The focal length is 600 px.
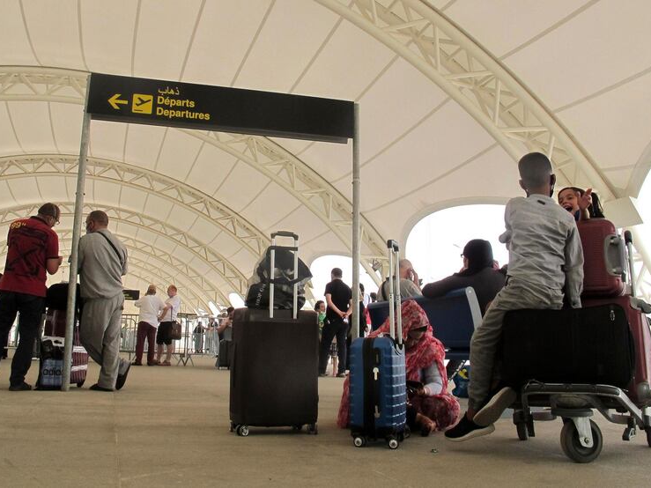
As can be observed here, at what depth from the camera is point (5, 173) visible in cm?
2634

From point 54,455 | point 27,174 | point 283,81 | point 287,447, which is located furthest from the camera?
point 27,174

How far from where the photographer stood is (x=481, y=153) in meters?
13.9

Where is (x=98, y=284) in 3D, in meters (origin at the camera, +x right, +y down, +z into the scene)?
(-2.31, 0.42, 6.07)

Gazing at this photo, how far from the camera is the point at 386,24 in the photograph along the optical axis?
12.1 meters

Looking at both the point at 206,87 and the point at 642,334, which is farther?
the point at 206,87

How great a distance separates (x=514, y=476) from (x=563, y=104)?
9.85m

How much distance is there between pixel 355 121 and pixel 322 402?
283 centimetres

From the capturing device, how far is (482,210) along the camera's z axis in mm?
20451

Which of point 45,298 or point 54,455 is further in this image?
point 45,298

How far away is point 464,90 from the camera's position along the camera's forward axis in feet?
41.4

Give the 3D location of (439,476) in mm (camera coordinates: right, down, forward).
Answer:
(458, 935, 2421)

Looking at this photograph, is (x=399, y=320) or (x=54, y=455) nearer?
(x=54, y=455)

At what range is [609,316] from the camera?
2.77 meters

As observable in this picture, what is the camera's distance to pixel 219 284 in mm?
41671

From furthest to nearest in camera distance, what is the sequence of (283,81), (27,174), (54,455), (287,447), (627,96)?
1. (27,174)
2. (283,81)
3. (627,96)
4. (287,447)
5. (54,455)

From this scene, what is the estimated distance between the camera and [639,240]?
37.1ft

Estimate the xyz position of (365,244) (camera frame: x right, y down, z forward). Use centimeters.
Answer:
(139, 1, 2108)

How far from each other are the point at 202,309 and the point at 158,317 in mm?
39546

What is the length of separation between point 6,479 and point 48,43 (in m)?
16.0

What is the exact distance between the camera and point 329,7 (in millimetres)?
11345

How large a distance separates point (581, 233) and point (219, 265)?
36.0 m

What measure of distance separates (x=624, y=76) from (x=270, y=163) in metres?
11.7
